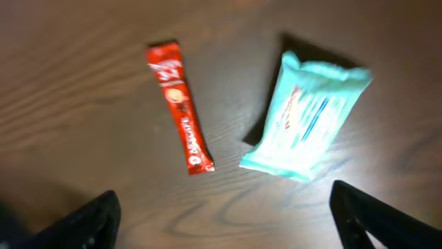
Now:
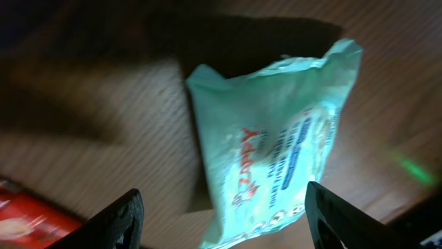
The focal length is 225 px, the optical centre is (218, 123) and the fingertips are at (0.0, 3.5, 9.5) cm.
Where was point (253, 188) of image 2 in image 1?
[287, 125]
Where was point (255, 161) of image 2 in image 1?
[294, 107]
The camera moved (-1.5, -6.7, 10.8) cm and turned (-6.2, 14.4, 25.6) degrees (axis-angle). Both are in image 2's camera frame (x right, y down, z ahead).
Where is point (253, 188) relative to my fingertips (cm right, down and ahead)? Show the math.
Match in image 1: (287, 125)
Lens distortion: small
Without the rotation = (287, 125) rotated by (6.2, -14.4, -25.6) degrees = (220, 85)
Disparity in y = 85 - 188 = -103 px
Pixels from centre = 85 - 123 = -38 px
Depth = (focal length * move down - pixels from centre * move ahead) / disparity = (225 * (-6.7) - (-38) * 10.8) / (-103) = (-1507.5 - (-410.4)) / (-103) = -1097.1 / (-103) = 10.7 cm
Right of the camera = (x - centre x) * depth / focal length = (253 - 218) * 10.7 / 225 = 1.7 cm
Down from the camera = (y - centre y) * depth / focal length = (188 - 123) * 10.7 / 225 = 3.1 cm
From the fingertips = (right, down, depth) - fingertips = (1.7, 3.1, 10.7) - (0.0, 3.5, 9.5) = (1.7, -0.4, 1.2) cm
Between the fingers? maybe
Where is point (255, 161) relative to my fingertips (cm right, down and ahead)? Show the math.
Match in image 1: (294, 107)
Lens distortion: small
Without the rotation = (294, 107) rotated by (6.2, -14.4, -25.6) degrees = (218, 66)
Disparity in y = 66 - 161 = -95 px
Pixels from centre = 66 - 123 = -57 px
Depth = (focal length * move down - pixels from centre * move ahead) / disparity = (225 * (-6.7) - (-57) * 10.8) / (-95) = (-1507.5 - (-615.6)) / (-95) = -891.9 / (-95) = 9.4 cm
Right of the camera = (x - centre x) * depth / focal length = (255 - 218) * 9.4 / 225 = 1.5 cm
Down from the camera = (y - centre y) * depth / focal length = (161 - 123) * 9.4 / 225 = 1.6 cm
From the fingertips = (right, down, depth) - fingertips = (1.5, 1.6, 9.4) - (0.0, 3.5, 9.5) = (1.5, -1.9, -0.1) cm
Between the fingers? maybe
